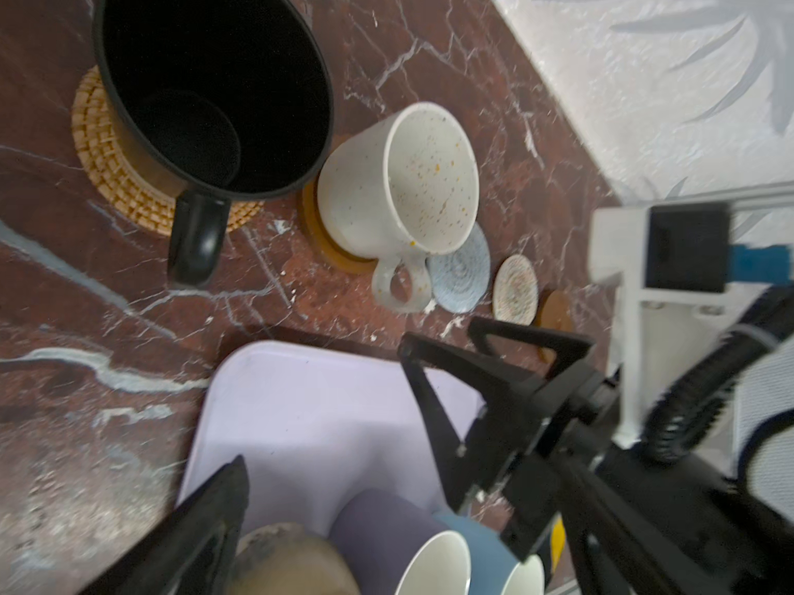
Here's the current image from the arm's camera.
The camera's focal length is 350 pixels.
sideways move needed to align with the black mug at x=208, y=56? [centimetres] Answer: 10.0 left
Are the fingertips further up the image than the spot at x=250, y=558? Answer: yes
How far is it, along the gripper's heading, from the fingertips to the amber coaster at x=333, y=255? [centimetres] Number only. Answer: 20.0
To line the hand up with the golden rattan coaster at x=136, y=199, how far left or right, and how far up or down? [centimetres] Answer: 15.1 left, 3.8 up
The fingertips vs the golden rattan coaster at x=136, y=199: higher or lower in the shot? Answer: lower
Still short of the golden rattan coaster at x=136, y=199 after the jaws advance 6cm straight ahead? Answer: yes
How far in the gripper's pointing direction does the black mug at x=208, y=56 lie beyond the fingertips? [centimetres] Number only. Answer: 15.5
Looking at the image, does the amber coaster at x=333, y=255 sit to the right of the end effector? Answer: no
